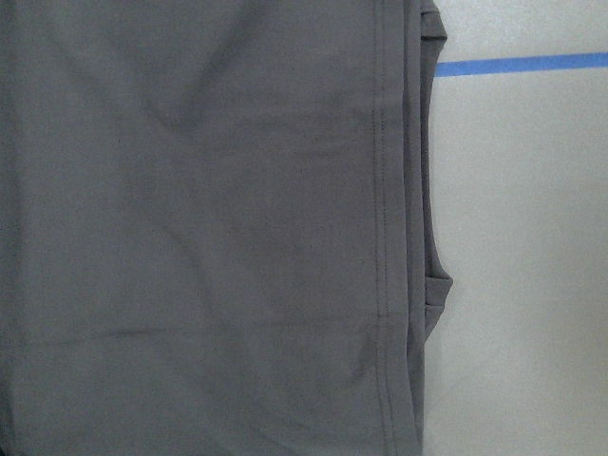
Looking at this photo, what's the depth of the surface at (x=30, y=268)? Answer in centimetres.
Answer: Around 34.3 cm.
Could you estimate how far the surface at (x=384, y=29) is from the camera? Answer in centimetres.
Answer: Around 31.1 cm.
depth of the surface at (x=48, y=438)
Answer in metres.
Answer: Around 0.333 m.
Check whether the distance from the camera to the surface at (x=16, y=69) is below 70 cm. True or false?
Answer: True.
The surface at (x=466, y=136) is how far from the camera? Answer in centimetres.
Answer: Around 30.3 cm.
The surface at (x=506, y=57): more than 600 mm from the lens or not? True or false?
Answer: False.
